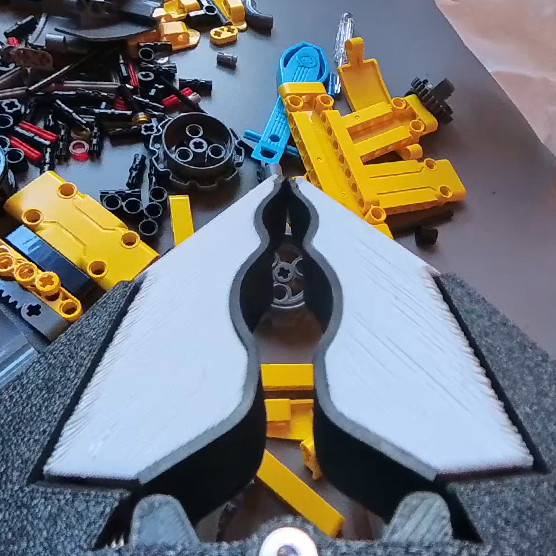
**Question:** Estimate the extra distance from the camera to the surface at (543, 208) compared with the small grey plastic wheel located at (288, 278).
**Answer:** approximately 6.3 cm

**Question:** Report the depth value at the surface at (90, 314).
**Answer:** approximately 9.0 cm

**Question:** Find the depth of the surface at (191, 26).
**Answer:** approximately 25.7 cm

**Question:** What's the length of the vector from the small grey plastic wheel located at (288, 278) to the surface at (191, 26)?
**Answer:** approximately 15.5 cm

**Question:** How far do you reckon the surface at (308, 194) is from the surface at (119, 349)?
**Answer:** approximately 6.1 cm

